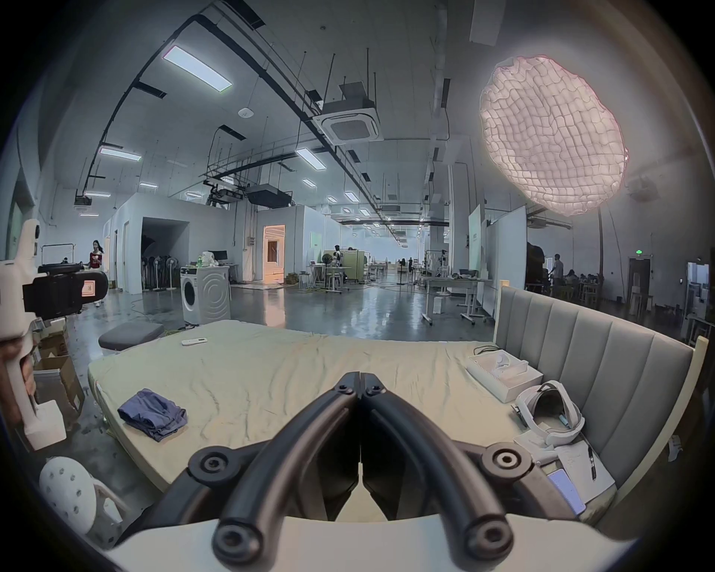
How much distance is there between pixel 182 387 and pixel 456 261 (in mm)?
5993

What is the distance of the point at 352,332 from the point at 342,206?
5474 mm

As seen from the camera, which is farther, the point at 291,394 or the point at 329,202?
the point at 329,202

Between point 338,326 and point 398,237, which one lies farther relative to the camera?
point 398,237

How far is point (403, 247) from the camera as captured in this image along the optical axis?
691.3 centimetres

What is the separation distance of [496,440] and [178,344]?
1491mm

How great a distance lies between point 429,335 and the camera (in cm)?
281.8

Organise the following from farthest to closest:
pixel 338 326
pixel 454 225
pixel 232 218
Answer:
pixel 232 218 → pixel 454 225 → pixel 338 326

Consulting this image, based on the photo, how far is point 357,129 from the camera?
3.03 meters

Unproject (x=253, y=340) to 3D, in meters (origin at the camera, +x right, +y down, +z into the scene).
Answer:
(-0.604, 0.317, 1.114)

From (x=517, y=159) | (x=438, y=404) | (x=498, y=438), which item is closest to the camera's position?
(x=498, y=438)

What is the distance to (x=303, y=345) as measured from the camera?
1106mm

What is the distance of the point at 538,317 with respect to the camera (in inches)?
26.37

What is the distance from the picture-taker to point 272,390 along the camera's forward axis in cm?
66.2

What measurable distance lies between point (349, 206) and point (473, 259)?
4759mm

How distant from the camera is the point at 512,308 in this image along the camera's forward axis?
0.90 m

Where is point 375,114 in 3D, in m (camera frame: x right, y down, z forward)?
(0.282, -2.706, 2.606)

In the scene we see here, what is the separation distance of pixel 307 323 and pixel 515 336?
3.04 m

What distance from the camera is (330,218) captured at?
7240 mm

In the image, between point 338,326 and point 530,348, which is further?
point 338,326

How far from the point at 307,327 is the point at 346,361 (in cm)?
238.2

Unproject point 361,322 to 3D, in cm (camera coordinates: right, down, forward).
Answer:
(6.3, 59.6, 348.3)

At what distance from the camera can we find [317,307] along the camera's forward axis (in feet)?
14.62
